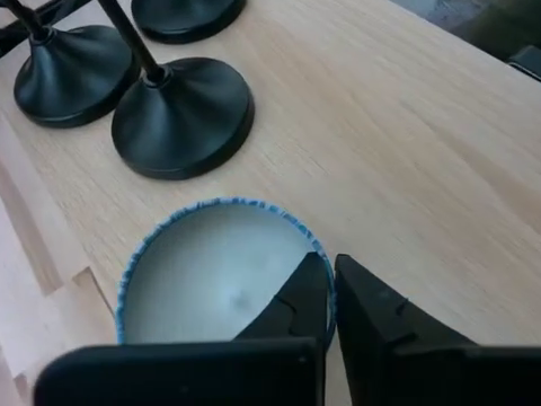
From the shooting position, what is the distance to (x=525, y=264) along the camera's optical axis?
0.401 feet

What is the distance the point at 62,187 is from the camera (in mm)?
182

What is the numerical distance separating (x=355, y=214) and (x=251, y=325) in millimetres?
88

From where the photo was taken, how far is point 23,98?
200mm

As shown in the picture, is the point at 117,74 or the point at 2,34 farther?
the point at 2,34

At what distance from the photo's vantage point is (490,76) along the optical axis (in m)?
0.16

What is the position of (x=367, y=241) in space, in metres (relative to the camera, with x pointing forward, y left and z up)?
(0.139, -0.038, -0.015)

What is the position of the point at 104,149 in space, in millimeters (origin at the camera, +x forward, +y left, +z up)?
(187, 81, 26)

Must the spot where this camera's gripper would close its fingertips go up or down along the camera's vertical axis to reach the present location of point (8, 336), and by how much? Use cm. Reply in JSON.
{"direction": "down", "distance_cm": 9.1}

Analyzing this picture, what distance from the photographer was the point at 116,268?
157 mm

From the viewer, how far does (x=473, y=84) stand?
0.16 m

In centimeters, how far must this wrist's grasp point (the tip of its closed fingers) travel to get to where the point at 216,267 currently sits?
3.9

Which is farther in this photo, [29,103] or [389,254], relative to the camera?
[29,103]

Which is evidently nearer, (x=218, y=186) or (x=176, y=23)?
(x=218, y=186)

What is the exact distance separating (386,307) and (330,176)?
89mm

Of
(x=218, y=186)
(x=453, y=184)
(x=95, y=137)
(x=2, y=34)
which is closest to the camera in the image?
(x=453, y=184)

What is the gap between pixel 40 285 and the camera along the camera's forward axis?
0.33m

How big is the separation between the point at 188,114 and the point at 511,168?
0.14 metres

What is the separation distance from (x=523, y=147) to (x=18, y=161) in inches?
17.98

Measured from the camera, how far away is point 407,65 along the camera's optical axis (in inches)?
6.73

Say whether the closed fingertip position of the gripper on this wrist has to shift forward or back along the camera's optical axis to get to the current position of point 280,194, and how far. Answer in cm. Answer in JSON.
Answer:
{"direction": "forward", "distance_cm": 4.8}

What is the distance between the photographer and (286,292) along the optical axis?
0.08m

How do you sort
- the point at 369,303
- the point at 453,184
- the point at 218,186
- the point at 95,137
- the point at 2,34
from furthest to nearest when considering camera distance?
the point at 2,34 > the point at 95,137 > the point at 218,186 > the point at 453,184 > the point at 369,303

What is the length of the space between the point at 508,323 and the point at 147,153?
156 mm

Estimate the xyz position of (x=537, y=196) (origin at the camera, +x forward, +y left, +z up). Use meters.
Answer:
(0.131, -0.102, 0.002)

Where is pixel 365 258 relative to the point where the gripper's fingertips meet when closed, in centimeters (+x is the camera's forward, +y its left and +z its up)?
(2.8, -1.7, -0.1)

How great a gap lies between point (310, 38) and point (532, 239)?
0.14 metres
